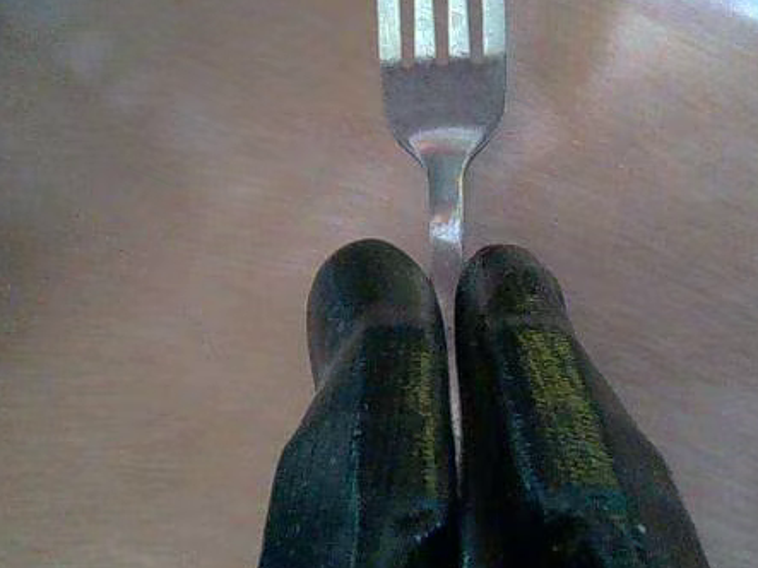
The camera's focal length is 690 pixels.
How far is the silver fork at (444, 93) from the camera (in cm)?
13.8
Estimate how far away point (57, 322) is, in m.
0.147
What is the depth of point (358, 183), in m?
0.136
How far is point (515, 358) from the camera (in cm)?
7.0
